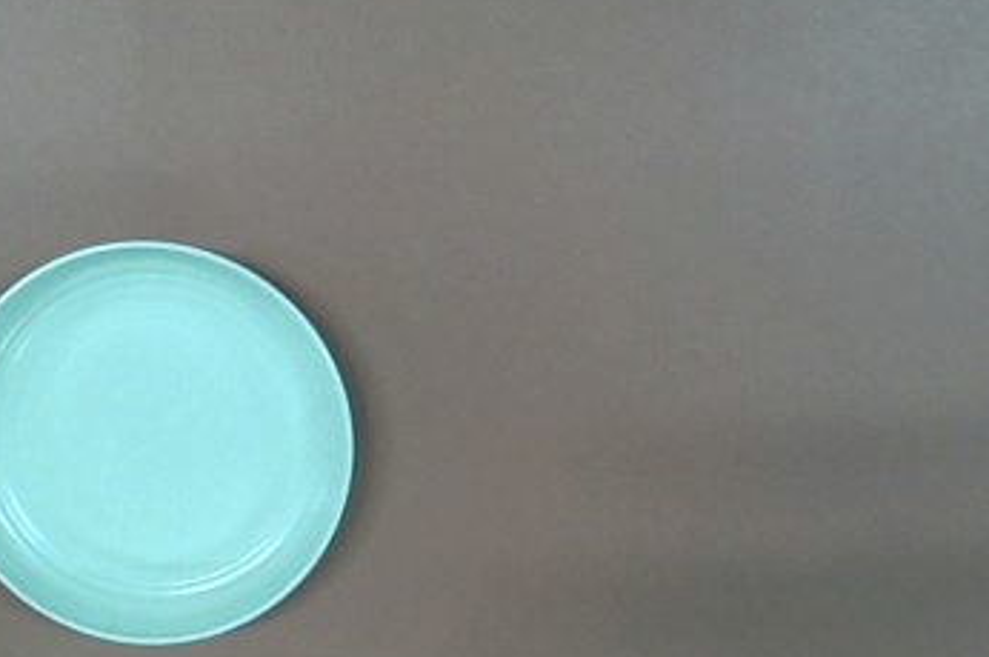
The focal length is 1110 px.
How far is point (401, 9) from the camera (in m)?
0.52
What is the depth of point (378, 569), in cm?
56.5
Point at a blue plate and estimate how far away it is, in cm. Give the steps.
Location: (147, 427)
Opposite edges: (147, 244), (147, 641)
Size in pixels = 641 − 244 = 397 px
True size ≈ 19.8 cm
Depth = focal length × true size ÷ size in pixels = 1110 × 19.8 ÷ 397 = 55.4 cm
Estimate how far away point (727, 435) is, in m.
0.55
